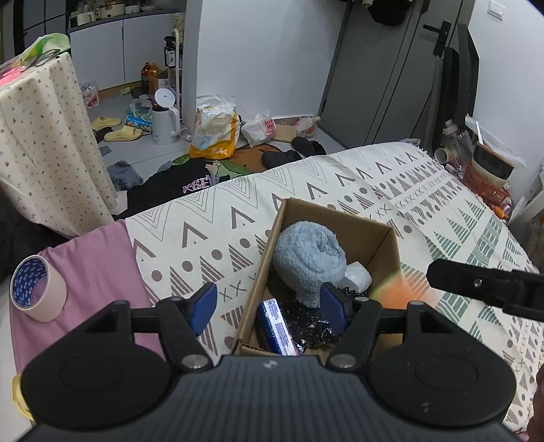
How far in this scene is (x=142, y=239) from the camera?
0.343m

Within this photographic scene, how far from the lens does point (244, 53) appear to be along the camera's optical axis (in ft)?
3.554

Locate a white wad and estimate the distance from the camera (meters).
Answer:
[357,275], 0.314 meters

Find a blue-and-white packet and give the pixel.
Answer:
(275,323)

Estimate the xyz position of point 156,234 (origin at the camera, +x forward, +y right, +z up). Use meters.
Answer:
(0.355, -0.170, -0.012)

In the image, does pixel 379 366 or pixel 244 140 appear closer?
pixel 379 366

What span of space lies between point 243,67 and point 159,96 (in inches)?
18.23

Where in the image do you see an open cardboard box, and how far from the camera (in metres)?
(371, 238), 0.324 metres

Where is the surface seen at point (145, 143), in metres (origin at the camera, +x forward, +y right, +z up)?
(1.257, -0.705, 0.468)

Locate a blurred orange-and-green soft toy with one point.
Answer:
(396,289)

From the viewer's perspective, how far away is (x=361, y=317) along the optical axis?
0.084m

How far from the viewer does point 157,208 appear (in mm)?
389

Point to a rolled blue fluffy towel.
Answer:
(308, 258)

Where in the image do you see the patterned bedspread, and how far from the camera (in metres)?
(340,184), 0.502 metres

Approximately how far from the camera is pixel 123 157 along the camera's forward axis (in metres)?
1.158

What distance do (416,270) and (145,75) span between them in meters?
2.230

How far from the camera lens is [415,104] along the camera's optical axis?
1072mm

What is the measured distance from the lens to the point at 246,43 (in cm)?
104.3

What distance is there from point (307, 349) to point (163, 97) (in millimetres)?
1321

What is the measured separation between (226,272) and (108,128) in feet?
5.012

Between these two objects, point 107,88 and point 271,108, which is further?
point 107,88

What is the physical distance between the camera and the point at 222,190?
439mm

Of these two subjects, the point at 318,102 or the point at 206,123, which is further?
the point at 318,102
